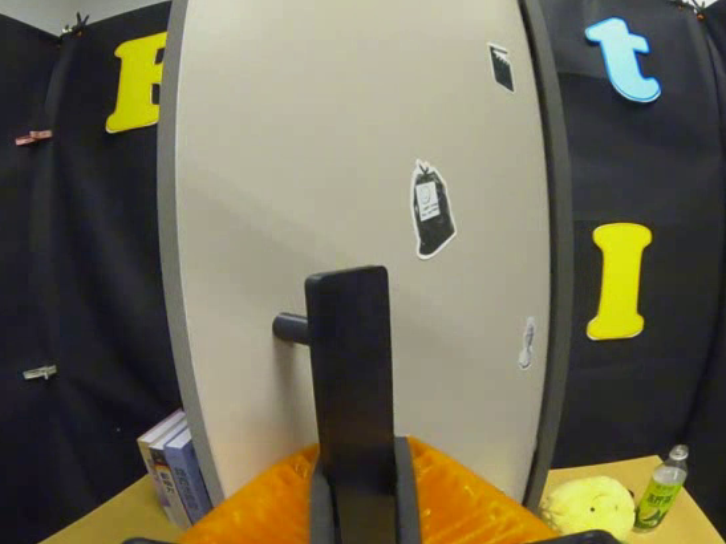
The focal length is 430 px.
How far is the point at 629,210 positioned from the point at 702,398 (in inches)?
23.92

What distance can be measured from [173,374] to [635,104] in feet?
4.349

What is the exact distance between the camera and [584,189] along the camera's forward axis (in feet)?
2.733

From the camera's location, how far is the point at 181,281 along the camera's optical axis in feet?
0.382

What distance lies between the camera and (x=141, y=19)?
2.800ft

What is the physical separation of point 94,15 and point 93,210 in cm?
71.9

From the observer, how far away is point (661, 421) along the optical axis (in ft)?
2.840

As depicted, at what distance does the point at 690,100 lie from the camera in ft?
2.513

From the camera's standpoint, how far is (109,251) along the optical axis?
93.6 centimetres

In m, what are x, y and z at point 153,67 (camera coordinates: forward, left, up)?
(0.870, 0.519, 0.574)

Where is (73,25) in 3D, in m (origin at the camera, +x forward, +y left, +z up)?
(0.865, 0.862, 0.823)

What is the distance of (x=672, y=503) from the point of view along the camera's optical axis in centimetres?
47.9

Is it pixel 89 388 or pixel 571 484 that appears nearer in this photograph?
pixel 571 484

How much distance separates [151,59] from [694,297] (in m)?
1.486

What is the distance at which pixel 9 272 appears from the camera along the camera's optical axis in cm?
84.2

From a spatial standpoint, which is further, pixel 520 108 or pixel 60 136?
pixel 60 136

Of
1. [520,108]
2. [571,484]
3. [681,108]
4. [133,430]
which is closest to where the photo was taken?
[520,108]

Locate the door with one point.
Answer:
(344, 162)
